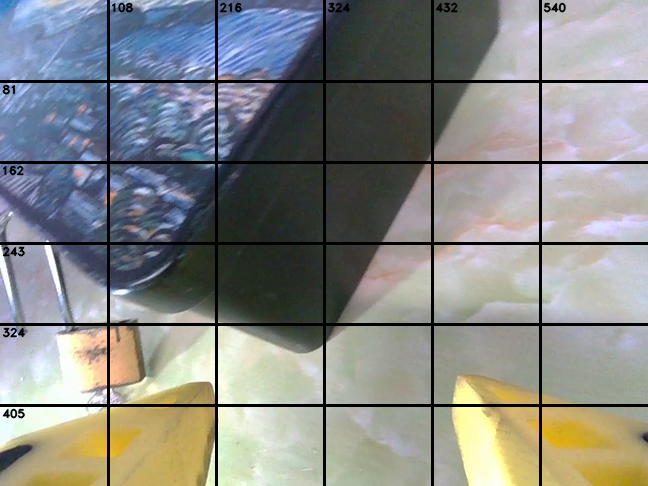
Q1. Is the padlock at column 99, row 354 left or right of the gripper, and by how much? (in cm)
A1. 9.4 to the left

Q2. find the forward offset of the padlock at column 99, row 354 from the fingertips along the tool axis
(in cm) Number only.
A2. 5.6

